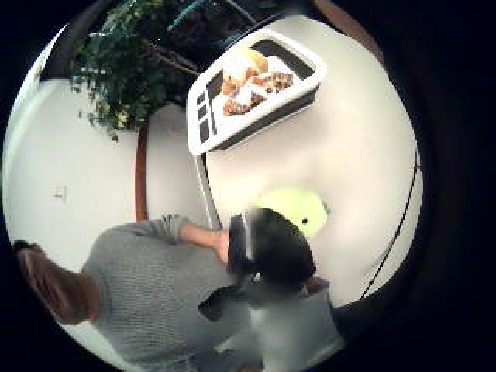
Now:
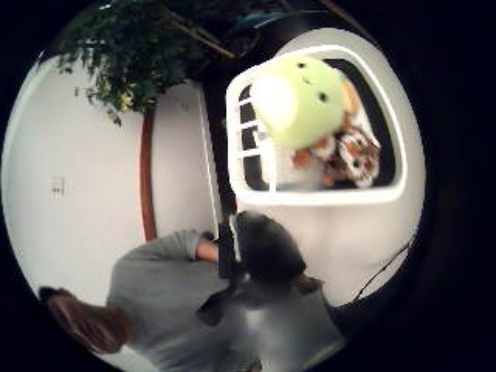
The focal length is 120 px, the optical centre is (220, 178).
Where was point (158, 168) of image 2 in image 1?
[152, 180]
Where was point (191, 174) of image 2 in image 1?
[183, 186]
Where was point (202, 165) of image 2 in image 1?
[193, 177]
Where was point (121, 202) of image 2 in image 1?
[117, 210]
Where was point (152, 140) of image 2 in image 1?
[146, 156]
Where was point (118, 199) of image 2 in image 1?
[114, 207]
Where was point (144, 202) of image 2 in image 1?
[139, 210]
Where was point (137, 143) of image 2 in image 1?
[132, 159]
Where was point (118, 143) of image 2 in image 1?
[116, 158]
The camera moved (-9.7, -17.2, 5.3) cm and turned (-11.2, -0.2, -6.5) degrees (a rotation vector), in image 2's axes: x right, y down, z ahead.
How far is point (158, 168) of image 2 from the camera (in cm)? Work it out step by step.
Same point in image 1: (152, 180)
Lens distortion: too large to triangulate
Depth ≈ 102.9 cm
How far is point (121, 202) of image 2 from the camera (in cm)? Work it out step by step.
Same point in image 1: (117, 210)
Lens distortion: too large to triangulate
Depth ≈ 73.4 cm
